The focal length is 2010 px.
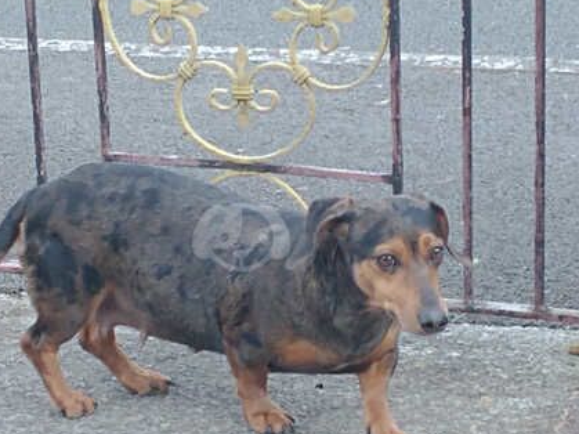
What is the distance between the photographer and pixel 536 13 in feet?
15.6

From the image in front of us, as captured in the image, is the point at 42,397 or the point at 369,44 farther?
the point at 369,44

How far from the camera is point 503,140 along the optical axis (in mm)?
7407

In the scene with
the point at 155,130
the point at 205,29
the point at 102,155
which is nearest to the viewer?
the point at 102,155

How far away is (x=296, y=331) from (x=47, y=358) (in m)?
0.61

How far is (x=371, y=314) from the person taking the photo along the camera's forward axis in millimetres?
4238

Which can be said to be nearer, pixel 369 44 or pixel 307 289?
pixel 307 289

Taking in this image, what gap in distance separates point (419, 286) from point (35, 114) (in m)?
1.60

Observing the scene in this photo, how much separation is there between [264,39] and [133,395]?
4381 mm

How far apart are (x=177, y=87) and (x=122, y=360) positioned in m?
0.80

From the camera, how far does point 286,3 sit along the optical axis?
9599 millimetres

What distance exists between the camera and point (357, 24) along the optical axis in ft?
30.2

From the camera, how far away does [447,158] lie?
7.19 metres

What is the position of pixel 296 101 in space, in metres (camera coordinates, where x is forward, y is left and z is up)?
(8.02, -0.03, 0.46)

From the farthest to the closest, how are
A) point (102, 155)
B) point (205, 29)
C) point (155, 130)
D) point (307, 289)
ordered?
point (205, 29)
point (155, 130)
point (102, 155)
point (307, 289)

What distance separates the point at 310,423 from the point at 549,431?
527mm

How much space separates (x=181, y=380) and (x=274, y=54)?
394 centimetres

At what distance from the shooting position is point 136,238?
4.51 m

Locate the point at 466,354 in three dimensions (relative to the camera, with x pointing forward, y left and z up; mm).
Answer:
(4892, -429, -333)

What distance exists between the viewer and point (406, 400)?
4610 mm

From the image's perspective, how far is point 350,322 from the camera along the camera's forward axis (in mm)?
4241

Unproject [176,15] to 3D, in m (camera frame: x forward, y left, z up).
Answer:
(5.03, 0.28, 0.50)

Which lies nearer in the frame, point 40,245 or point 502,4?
point 40,245
